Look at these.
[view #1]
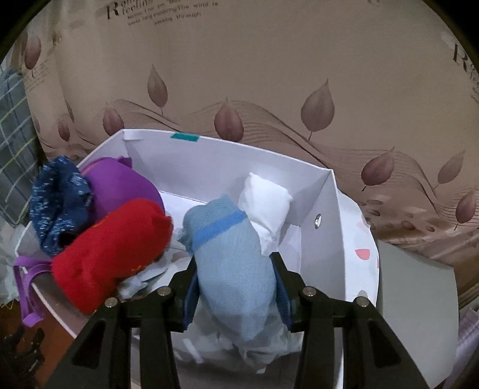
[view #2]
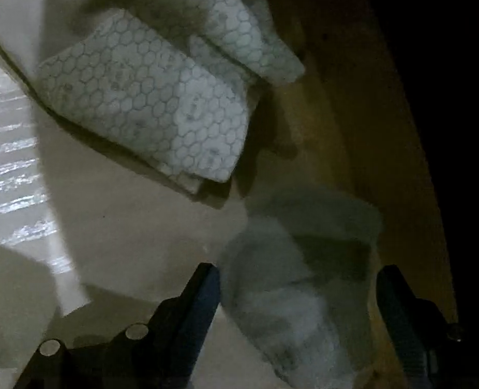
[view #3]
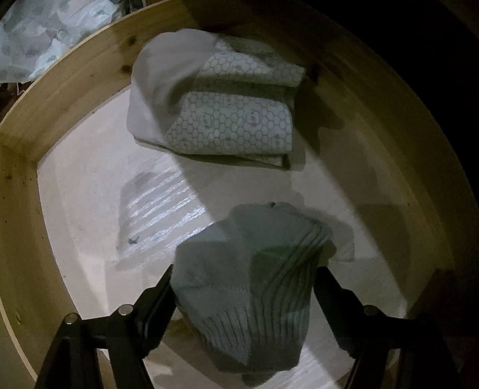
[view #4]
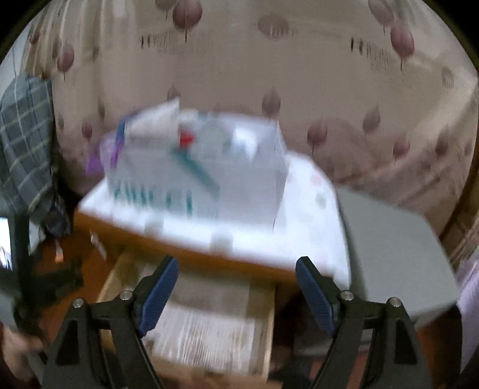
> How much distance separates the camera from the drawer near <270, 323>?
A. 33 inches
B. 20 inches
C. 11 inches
C.
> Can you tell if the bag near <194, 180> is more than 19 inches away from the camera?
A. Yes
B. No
B.
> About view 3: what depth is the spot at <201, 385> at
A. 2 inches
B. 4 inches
B.
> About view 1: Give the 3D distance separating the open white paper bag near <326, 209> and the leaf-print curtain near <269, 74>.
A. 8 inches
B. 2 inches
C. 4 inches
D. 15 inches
A.
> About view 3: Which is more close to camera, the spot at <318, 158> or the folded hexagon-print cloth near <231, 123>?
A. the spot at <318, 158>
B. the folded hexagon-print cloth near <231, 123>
B.
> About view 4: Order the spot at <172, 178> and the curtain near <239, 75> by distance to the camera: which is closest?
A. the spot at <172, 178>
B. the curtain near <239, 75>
A.
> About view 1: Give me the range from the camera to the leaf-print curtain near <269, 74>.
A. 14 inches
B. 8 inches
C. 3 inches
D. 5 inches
B.
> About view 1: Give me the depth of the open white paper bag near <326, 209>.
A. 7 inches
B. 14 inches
A.
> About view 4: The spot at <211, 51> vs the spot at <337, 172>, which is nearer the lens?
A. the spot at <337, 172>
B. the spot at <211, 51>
B.
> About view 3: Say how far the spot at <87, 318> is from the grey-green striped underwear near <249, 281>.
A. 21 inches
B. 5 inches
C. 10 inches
B.
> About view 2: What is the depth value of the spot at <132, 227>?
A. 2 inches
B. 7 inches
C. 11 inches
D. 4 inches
D.
